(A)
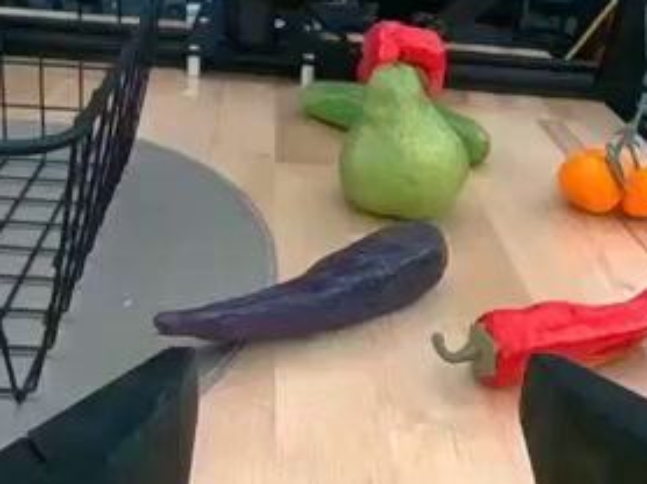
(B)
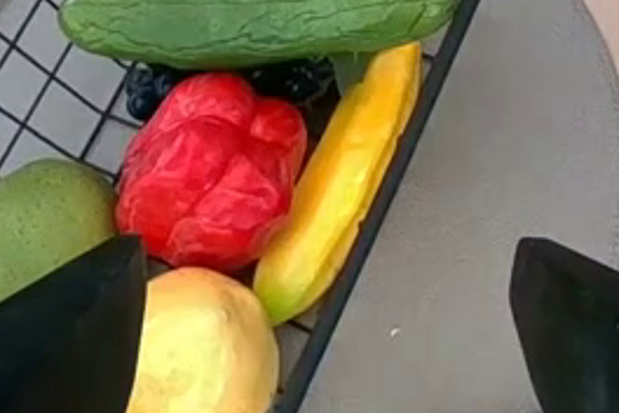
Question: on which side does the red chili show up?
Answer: left

